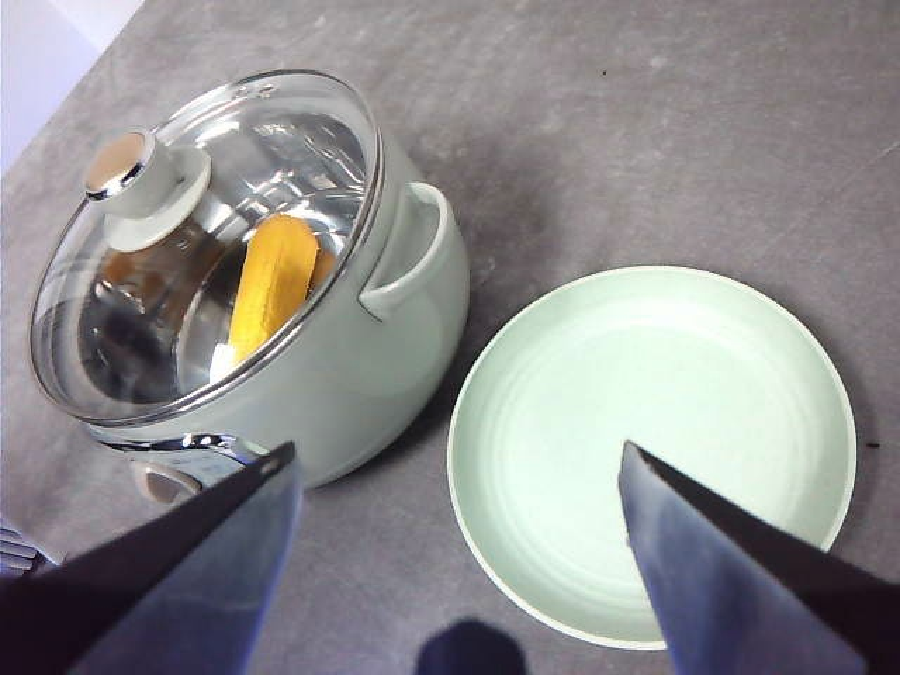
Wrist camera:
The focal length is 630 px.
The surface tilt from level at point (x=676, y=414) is 1 degree.
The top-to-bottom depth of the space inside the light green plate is 2.2 cm.
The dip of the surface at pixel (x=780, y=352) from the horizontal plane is 42 degrees.
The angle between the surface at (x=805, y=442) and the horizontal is 29 degrees.
